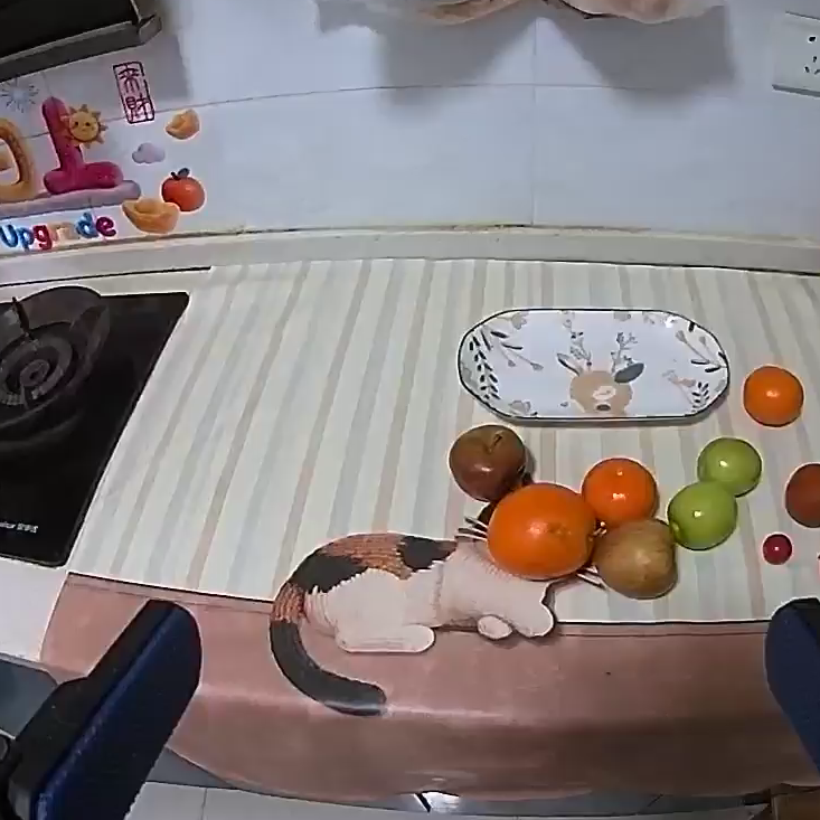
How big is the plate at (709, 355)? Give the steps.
Real size ≈ 28.6 cm
Opposite edges: (456, 366), (728, 366)
Apparent size = 728 - 456 = 272 px
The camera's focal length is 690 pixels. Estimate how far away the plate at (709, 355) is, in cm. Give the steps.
Distance = focal length × real size / apparent size = 690 × 28.6 / 272 = 72.6 cm
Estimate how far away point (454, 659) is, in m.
0.52
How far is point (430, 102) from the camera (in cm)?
71.9
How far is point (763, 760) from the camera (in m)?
0.52
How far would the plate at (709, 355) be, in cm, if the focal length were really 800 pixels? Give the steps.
Distance = focal length × real size / apparent size = 800 × 28.6 / 272 = 84.1 cm
